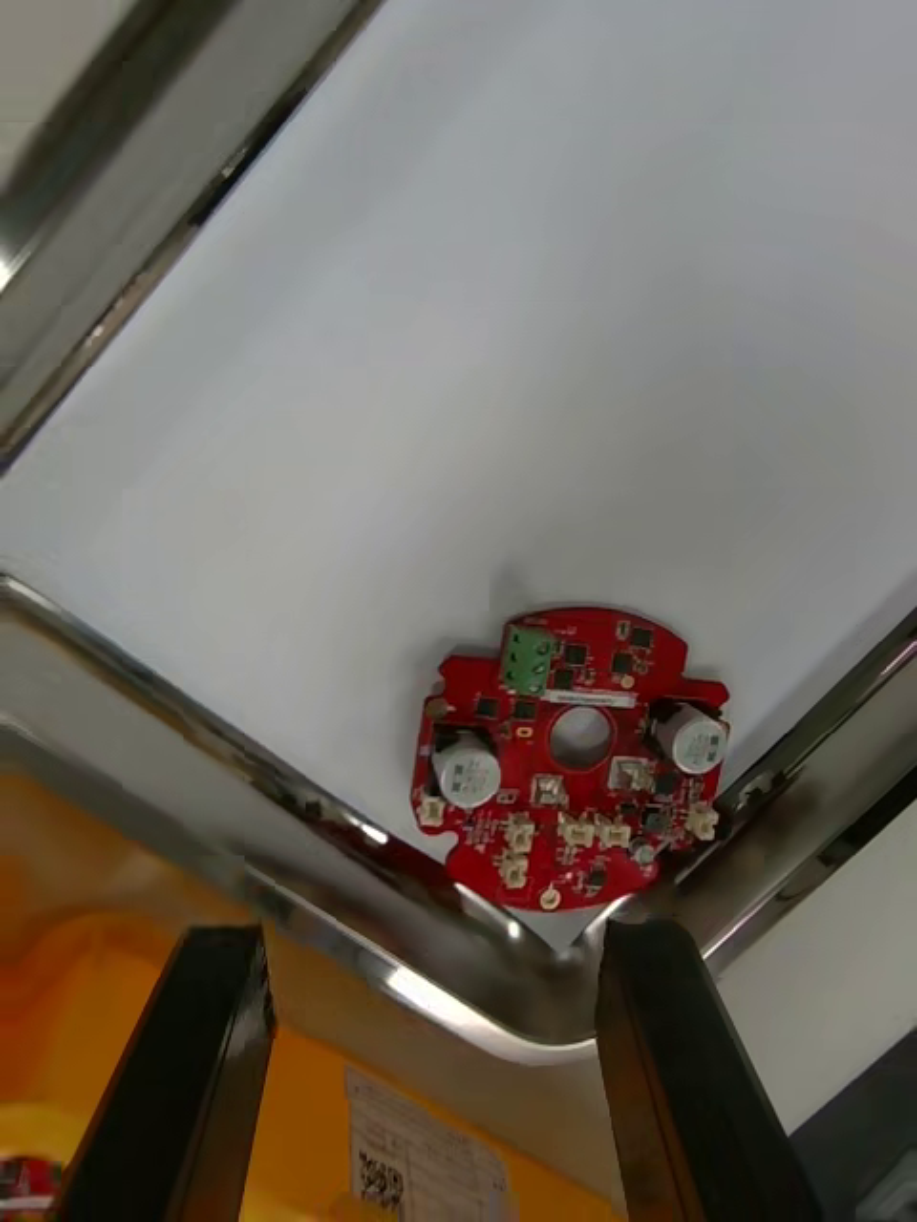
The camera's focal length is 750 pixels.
Set the gripper width for the red circuit board: how wide is it? No need to be exact. Answer in a sentence. Answer: My estimate is 9cm.
depth from camera for the red circuit board
No need to be exact. Tell me briefly. Answer: Roughly 21cm.
